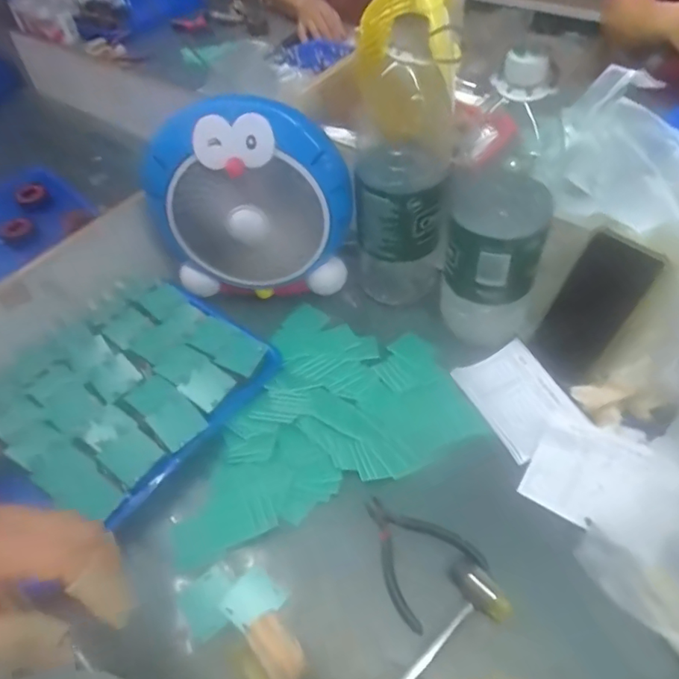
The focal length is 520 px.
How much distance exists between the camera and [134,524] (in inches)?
19.48

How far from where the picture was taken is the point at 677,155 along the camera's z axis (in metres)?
0.656

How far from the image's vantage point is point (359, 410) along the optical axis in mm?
574

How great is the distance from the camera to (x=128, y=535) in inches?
19.25

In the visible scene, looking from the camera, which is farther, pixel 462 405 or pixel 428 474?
pixel 462 405

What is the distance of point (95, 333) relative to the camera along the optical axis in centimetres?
61.2

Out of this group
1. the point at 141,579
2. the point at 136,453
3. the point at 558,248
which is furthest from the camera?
the point at 558,248

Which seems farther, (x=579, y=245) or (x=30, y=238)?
(x=30, y=238)

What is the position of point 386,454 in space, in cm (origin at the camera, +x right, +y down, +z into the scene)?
(4.8, 11.9, 53.9)

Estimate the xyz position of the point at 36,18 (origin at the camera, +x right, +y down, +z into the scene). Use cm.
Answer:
(-55.6, -59.1, 95.9)

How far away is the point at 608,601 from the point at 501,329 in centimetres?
29.8

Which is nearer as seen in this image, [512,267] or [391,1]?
[512,267]

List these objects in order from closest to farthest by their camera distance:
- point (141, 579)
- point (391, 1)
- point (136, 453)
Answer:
point (141, 579) → point (136, 453) → point (391, 1)

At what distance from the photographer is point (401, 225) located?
591 mm

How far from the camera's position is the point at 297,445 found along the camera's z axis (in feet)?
1.774

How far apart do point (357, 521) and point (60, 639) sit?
0.273 metres

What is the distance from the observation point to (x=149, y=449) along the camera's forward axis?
519mm

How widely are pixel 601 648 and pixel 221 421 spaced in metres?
0.395

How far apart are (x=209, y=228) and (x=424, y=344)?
0.299 metres

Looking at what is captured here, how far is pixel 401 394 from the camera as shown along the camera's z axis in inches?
23.40

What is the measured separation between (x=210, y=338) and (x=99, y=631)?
0.985 ft

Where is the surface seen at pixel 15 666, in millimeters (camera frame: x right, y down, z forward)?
(-175, 177, 282)

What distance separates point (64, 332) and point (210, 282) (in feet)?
0.591
